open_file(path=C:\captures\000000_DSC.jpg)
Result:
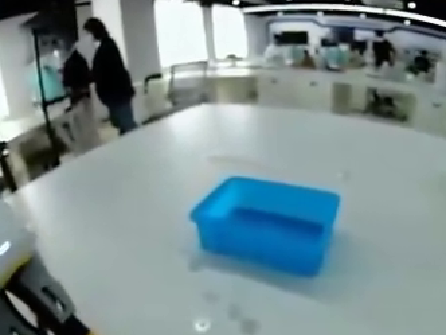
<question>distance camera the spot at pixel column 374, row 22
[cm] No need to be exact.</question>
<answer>366 cm</answer>
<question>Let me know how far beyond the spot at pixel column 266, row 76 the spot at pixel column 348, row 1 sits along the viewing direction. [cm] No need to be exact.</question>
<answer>151 cm</answer>
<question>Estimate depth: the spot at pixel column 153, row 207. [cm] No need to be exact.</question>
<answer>49 cm</answer>
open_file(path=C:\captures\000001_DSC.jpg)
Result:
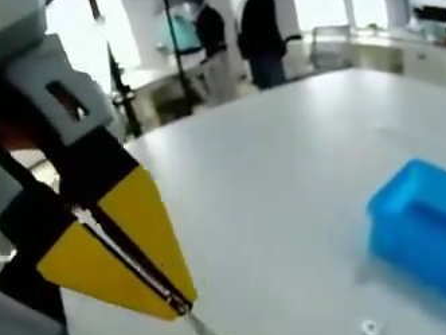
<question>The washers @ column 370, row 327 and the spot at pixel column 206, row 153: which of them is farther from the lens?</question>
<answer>the spot at pixel column 206, row 153</answer>
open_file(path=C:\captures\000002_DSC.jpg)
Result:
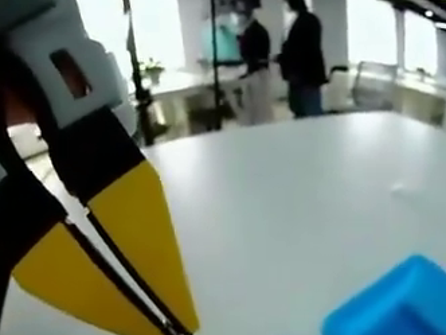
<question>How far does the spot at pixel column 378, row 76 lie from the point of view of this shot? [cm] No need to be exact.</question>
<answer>216 cm</answer>
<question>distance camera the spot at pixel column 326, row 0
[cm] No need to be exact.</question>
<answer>297 cm</answer>
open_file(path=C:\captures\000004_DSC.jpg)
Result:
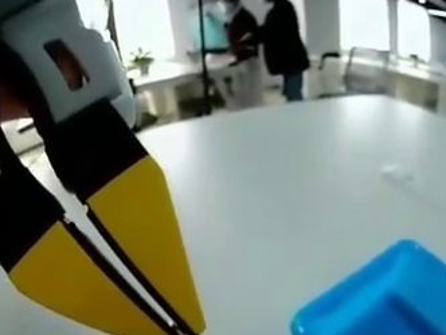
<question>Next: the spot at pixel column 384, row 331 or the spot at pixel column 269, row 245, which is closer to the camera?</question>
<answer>the spot at pixel column 384, row 331</answer>
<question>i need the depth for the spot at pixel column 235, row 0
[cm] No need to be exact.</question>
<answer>164 cm</answer>
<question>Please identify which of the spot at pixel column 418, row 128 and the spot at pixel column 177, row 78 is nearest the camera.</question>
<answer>the spot at pixel column 418, row 128</answer>
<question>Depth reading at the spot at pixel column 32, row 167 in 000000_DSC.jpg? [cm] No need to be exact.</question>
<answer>210 cm</answer>
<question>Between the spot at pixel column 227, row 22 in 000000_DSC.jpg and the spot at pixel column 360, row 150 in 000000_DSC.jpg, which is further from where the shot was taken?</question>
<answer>the spot at pixel column 227, row 22 in 000000_DSC.jpg</answer>
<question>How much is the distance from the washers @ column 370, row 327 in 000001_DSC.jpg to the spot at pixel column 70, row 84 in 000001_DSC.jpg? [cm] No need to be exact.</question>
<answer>25 cm</answer>
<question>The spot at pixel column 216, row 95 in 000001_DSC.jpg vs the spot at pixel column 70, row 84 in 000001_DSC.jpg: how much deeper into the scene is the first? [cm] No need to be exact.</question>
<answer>216 cm</answer>
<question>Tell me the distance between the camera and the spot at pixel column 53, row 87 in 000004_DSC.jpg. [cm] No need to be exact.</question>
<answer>7 cm</answer>
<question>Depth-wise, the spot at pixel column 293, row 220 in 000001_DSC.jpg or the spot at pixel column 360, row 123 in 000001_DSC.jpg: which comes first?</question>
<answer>the spot at pixel column 293, row 220 in 000001_DSC.jpg</answer>
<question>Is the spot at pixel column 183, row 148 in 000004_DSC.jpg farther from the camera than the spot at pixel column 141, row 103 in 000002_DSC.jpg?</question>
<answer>no</answer>
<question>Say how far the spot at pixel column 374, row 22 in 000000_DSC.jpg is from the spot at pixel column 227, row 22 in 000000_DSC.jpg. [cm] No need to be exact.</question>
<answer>256 cm</answer>
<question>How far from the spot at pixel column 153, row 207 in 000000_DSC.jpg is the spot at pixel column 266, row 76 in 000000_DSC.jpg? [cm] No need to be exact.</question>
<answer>231 cm</answer>
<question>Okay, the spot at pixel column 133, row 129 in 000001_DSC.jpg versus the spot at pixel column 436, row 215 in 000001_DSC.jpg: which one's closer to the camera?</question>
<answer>the spot at pixel column 436, row 215 in 000001_DSC.jpg</answer>
